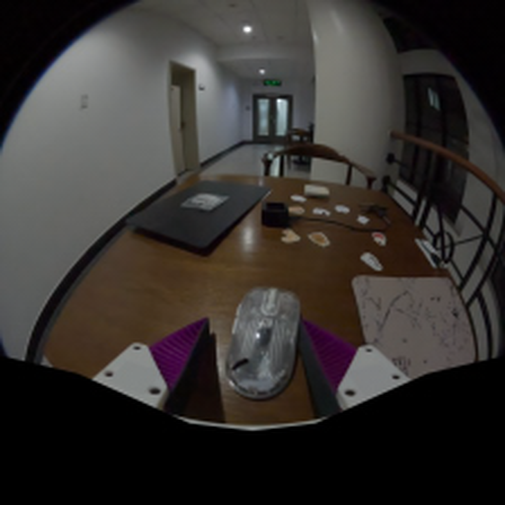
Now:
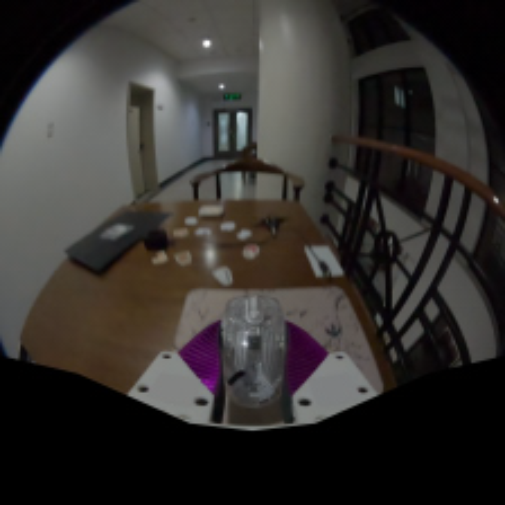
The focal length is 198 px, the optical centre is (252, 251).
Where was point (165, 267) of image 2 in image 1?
[303, 248]
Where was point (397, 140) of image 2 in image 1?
[435, 142]
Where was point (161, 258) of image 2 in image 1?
[292, 237]
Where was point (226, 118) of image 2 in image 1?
[266, 103]
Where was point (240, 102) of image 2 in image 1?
[280, 89]
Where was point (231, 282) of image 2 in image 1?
[382, 270]
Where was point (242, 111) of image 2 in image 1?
[282, 98]
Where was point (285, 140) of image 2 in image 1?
[346, 130]
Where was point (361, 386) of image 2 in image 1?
on the gripper
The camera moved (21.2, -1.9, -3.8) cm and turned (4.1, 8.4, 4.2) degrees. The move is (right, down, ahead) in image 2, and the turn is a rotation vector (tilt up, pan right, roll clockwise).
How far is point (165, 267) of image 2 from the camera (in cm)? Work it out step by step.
Same point in image 1: (303, 248)
Lens distortion: too large to triangulate
Depth by eye: about 36.9 cm
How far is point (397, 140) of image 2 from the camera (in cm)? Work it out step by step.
Same point in image 1: (435, 142)
Lens distortion: too large to triangulate
Depth by eye: about 286.2 cm
